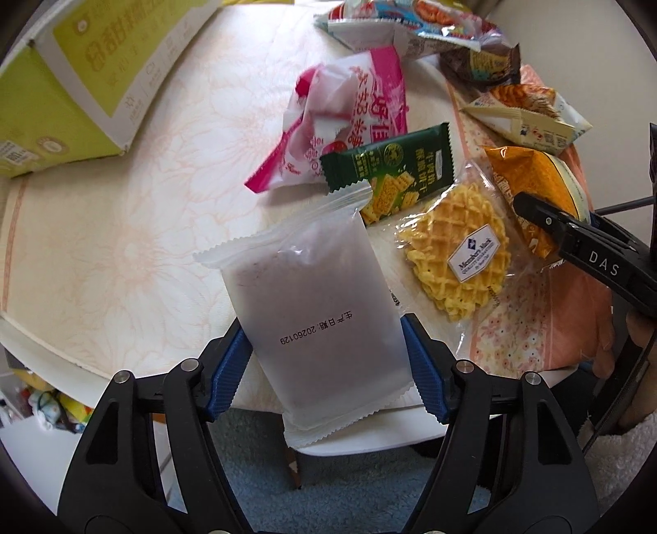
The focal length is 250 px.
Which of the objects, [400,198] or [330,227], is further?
[400,198]

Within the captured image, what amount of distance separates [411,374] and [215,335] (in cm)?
10.2

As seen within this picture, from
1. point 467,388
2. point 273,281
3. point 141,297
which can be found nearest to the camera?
point 467,388

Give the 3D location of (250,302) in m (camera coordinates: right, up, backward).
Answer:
(-0.031, -0.020, -0.096)

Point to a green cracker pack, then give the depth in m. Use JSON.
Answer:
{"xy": [394, 173], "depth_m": 0.133}

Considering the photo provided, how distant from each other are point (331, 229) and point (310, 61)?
0.157 metres

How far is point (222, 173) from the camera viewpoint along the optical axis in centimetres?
13.7

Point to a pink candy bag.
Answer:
(345,119)

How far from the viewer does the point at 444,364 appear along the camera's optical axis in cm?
7.5

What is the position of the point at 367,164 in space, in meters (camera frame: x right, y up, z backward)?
(0.020, 0.045, -0.124)

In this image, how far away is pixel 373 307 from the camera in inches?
3.96

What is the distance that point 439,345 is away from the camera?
0.285 ft

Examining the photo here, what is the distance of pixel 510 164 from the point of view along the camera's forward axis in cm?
14.2

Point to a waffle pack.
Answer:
(460,255)

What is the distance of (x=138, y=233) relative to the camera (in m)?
0.123

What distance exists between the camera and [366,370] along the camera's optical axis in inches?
3.97

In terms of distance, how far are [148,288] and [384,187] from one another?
0.487 ft

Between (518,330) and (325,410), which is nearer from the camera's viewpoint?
(325,410)

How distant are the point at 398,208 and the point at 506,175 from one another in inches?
3.80

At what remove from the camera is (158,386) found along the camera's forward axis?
6.3 cm

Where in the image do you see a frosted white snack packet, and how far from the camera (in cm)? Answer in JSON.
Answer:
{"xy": [316, 312], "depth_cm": 9.8}
